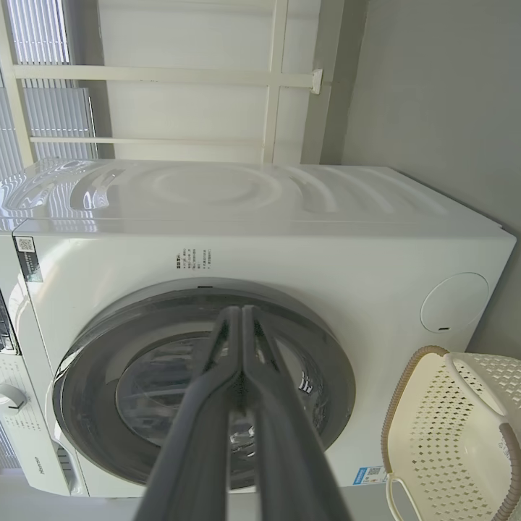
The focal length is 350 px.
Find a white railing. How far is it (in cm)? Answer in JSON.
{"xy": [274, 78], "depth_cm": 105.5}
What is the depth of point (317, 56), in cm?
105.0
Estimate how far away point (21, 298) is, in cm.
43.4
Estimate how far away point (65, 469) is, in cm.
58.2
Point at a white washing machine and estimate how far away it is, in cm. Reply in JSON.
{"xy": [97, 257], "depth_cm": 41.1}
